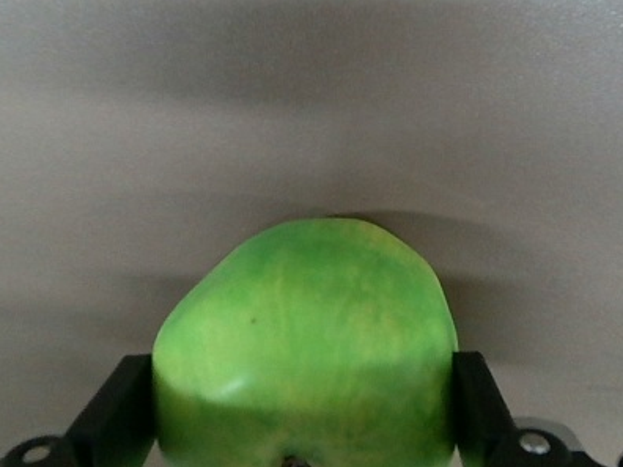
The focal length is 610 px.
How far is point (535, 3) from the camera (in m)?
0.152
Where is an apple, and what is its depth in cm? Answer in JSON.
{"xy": [302, 360], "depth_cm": 12.3}
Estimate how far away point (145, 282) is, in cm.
19.2
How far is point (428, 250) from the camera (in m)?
0.173
